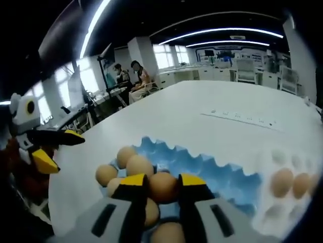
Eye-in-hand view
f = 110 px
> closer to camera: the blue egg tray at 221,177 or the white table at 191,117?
the blue egg tray
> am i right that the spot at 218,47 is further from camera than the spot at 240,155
yes
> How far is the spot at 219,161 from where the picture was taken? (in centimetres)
approx. 16 cm
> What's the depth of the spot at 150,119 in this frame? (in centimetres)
approx. 37 cm
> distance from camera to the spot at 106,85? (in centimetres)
approx. 147 cm
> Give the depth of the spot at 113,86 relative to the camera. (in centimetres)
approx. 148 cm
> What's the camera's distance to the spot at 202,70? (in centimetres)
approx. 215 cm
